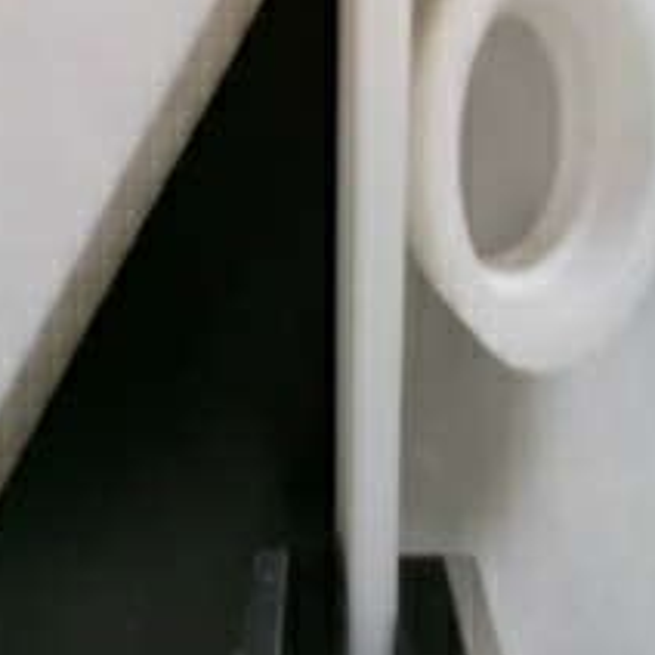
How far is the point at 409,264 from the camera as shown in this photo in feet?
0.248

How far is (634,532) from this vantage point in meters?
0.086

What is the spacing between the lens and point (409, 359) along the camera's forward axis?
0.078 m

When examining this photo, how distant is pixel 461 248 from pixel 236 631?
0.066 meters

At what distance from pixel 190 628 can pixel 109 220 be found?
5.3 centimetres

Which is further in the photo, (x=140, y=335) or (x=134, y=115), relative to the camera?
(x=140, y=335)

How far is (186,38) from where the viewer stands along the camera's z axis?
0.195 feet

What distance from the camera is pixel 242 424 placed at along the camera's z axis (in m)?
0.095

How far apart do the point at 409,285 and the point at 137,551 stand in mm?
60

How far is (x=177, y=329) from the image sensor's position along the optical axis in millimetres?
92

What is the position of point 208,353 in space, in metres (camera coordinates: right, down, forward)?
(-0.023, 0.003, 0.093)

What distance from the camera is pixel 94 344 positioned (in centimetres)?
9.0

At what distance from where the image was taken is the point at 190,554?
0.097 meters

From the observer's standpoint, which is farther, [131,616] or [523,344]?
[131,616]

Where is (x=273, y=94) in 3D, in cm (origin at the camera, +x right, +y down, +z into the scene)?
(-1.0, -2.4, 9.0)

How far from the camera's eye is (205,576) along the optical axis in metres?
0.097

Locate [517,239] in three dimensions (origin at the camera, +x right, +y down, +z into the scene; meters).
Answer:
(0.030, -0.008, 0.077)

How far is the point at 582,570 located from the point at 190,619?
0.242 ft

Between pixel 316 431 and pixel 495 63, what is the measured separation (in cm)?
5.0

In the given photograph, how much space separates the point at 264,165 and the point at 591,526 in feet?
0.225
